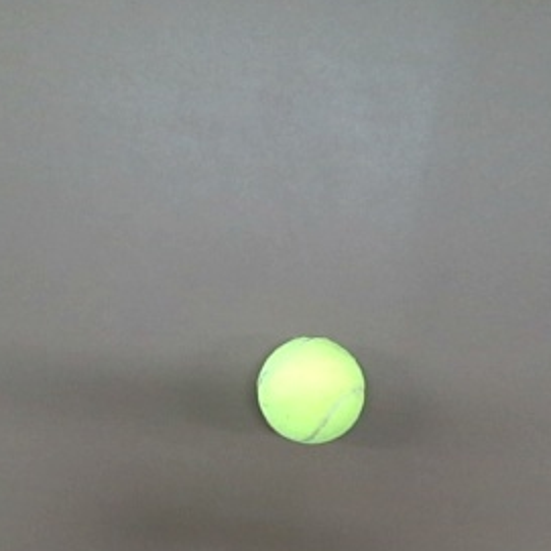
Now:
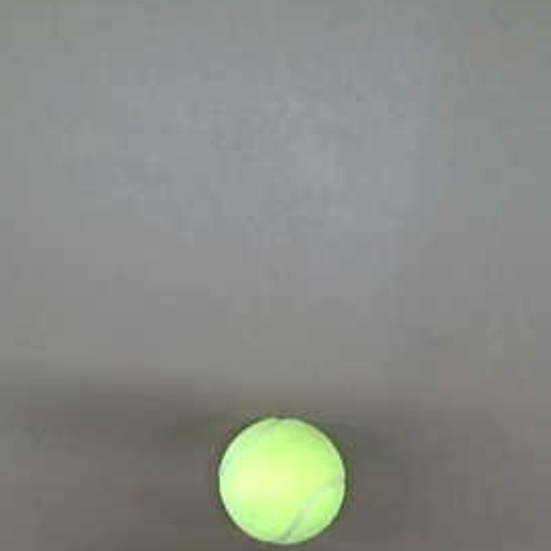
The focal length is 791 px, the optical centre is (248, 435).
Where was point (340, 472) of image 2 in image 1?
[361, 383]
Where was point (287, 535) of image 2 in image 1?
[315, 435]
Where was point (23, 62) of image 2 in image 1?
[99, 24]
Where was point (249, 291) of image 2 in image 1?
[286, 228]
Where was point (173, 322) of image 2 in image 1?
[220, 253]
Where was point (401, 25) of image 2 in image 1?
out of view
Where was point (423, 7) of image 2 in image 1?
out of view
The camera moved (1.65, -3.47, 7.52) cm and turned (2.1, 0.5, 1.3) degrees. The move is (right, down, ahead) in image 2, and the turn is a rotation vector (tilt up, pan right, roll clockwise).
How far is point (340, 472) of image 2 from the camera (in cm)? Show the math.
Match in image 1: (361, 383)
Lens distortion: small
With the camera's turn undone = (361, 383) rotated by (-2.1, -0.5, -1.3) degrees = (353, 410)
Disparity in y = 410 − 472 = -62 px
Pixels from centre = 410 − 435 = -25 px
Depth = (focal length × move down − pixels from centre × move ahead) ÷ disparity = (791 × (-3.47) − (-25) × 7.52) ÷ (-62) = (-2744.77 − (-188)) ÷ (-62) = -2556.77 ÷ (-62) = 41.2 cm
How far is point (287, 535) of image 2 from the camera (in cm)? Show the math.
Match in image 1: (315, 435)
Lens distortion: small
With the camera's turn undone = (315, 435) rotated by (-2.1, -0.5, -1.3) degrees = (308, 463)
Disparity in y = 463 − 535 = -72 px
Pixels from centre = 463 − 435 = 28 px
Depth = (focal length × move down − pixels from centre × move ahead) ÷ disparity = (791 × (-3.47) − 28 × 7.52) ÷ (-72) = (-2744.77 − 210.56) ÷ (-72) = -2955.33 ÷ (-72) = 41.0 cm
